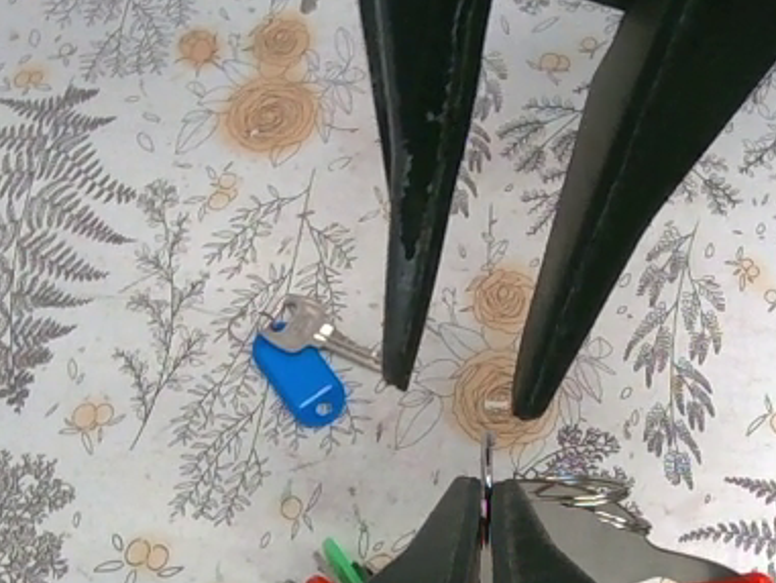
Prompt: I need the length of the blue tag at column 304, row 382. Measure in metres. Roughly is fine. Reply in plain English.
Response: Around 0.04 m long.

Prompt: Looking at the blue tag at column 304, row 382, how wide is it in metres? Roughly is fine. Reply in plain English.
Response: It's about 0.02 m across.

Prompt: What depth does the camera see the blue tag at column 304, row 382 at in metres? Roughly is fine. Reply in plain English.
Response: Estimated at 0.30 m.

